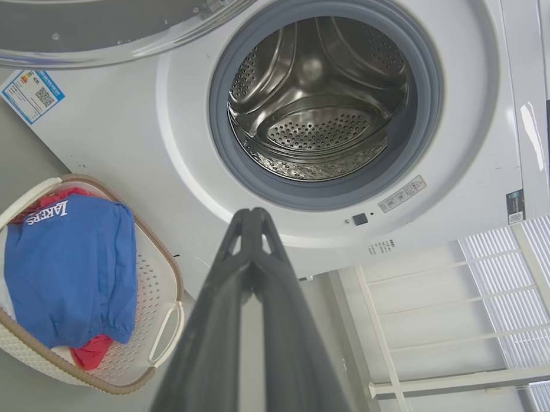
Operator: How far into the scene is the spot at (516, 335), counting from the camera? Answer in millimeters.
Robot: Somewhere near 1529 millimeters.
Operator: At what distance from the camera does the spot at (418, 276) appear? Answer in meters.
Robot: Close to 1.852 meters.
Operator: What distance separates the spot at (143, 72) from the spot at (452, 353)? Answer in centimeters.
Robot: Estimated: 199.7 centimeters.
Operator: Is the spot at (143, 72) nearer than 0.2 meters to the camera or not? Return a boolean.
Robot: False
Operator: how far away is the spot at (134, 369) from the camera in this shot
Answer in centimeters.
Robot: Close to 42.5 centimeters.
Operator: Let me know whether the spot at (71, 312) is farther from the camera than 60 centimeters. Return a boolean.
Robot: False
